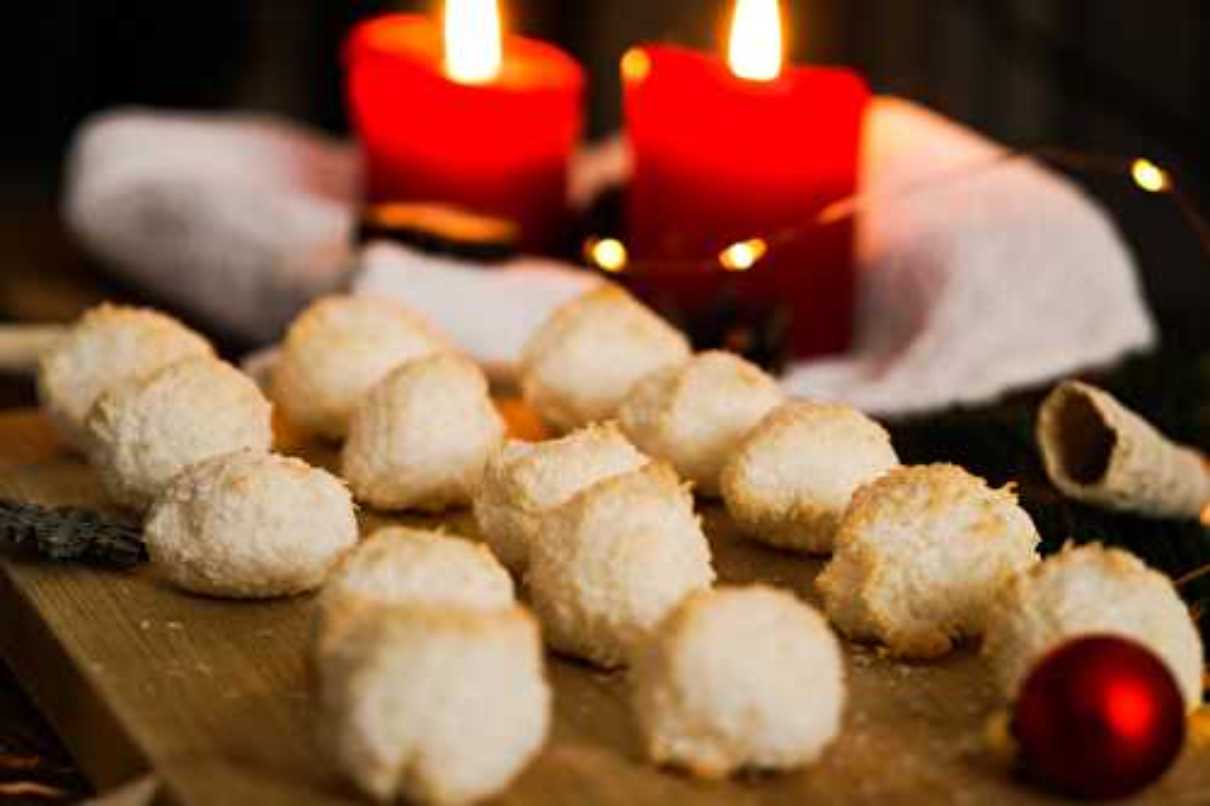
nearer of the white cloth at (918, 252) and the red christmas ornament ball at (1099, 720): red christmas ornament ball
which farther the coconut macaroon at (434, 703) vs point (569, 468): point (569, 468)
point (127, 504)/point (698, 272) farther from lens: point (698, 272)
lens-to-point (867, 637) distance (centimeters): 61.3
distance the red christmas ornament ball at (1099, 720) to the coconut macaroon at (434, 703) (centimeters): 12.0
